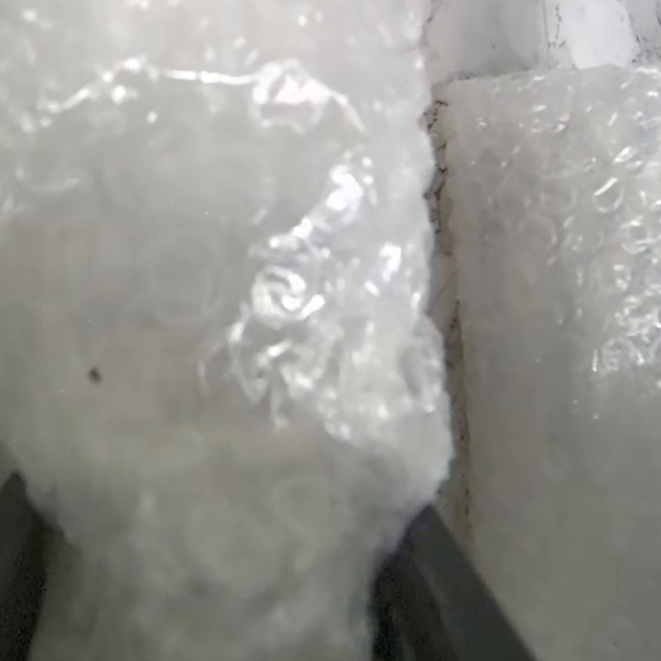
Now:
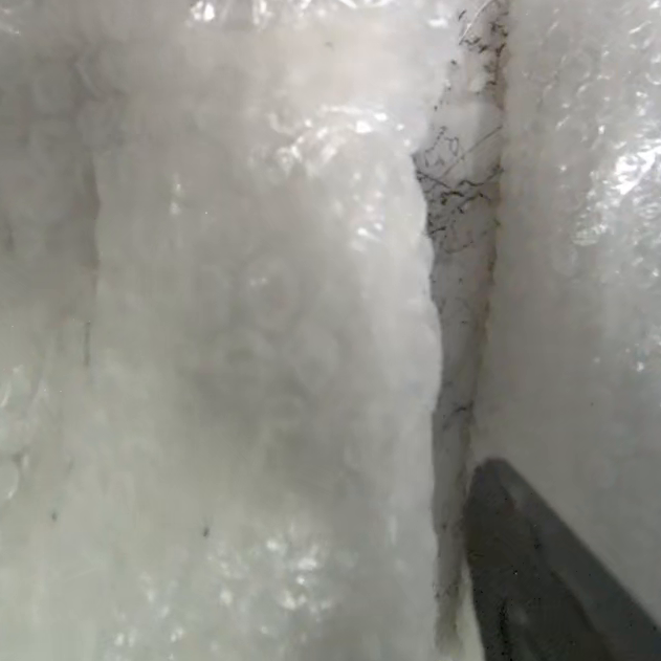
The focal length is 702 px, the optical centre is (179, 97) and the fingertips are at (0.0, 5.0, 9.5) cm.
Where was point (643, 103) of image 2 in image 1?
[623, 276]
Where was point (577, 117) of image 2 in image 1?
[548, 296]
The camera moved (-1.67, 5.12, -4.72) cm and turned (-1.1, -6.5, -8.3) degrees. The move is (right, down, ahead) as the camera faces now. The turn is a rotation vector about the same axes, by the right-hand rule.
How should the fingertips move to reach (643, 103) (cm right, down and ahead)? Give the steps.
Match in image 1: (623, 276)
Lens distortion: small
With the camera's turn undone = (623, 276) rotated by (1.1, 6.5, 8.3) degrees = (707, 349)
Disparity in y = 349 − 103 = 246 px
Pixels from centre = 349 − 97 = 252 px
Depth = (focal length × move down − pixels from centre × move ahead) ÷ disparity = (702 × 5.12 − 252 × (-4.72)) ÷ 246 = (3594.24 − (-1189.44)) ÷ 246 = 4783.68 ÷ 246 = 19.4 cm
Right of the camera = (x − centre x) × depth ÷ focal length = (643 − 179) × 19.4 ÷ 702 = 12.8 cm
Down from the camera = (y − centre y) × depth ÷ focal length = (103 − 97) × 19.4 ÷ 702 = 0.2 cm
From the fingertips = (right, down, depth) − fingertips = (12.8, 0.2, 19.4) − (0.0, 5.0, 9.5) = (12.8, -4.8, 9.9) cm
Would the fingertips close on that exact spot? no
